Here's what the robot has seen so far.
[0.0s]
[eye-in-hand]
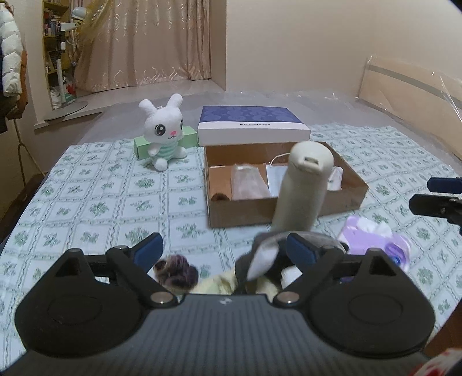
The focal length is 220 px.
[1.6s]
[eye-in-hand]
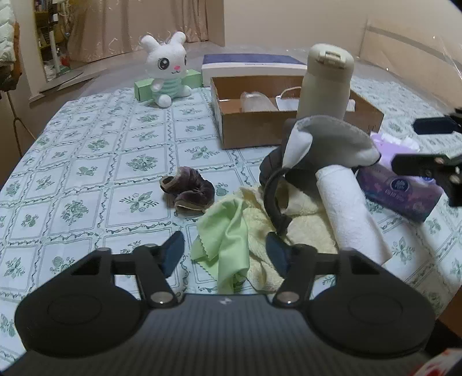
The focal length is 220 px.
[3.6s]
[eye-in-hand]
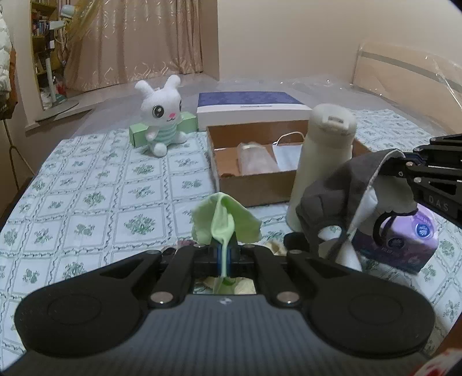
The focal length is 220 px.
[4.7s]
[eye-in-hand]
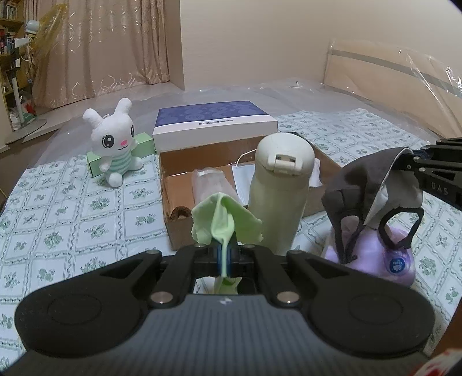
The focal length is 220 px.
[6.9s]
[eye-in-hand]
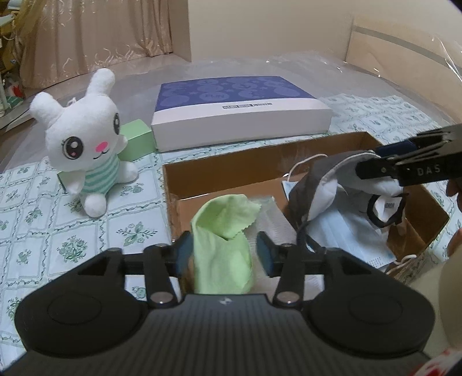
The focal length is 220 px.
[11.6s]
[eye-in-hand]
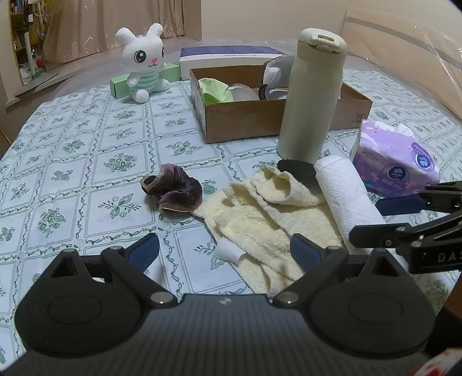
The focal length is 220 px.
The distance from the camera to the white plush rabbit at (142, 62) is 391 mm.
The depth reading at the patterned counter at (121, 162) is 286 mm.
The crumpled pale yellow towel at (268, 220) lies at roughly 200 mm from the camera.
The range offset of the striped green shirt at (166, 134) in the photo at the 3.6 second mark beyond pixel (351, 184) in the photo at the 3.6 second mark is 352 mm.
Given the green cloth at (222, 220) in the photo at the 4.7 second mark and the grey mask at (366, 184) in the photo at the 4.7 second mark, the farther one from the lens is the grey mask.
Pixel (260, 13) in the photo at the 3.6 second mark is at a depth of 1093 mm.
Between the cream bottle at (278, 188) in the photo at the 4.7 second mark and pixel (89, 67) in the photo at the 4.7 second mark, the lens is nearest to the cream bottle at (278, 188) in the photo at the 4.7 second mark.
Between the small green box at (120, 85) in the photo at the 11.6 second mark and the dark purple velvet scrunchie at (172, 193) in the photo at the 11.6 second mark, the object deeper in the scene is the small green box.
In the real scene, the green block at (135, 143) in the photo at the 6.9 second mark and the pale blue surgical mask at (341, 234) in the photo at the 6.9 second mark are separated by 348 mm, point to point.
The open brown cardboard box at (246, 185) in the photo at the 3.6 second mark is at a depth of 324 mm.
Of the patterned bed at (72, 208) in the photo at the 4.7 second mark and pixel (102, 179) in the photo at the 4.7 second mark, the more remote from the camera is pixel (102, 179) in the photo at the 4.7 second mark.
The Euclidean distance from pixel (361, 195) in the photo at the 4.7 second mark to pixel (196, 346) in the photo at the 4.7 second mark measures 214 mm.
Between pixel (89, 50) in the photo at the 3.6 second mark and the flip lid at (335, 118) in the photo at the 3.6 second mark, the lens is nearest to the flip lid at (335, 118) in the photo at the 3.6 second mark.
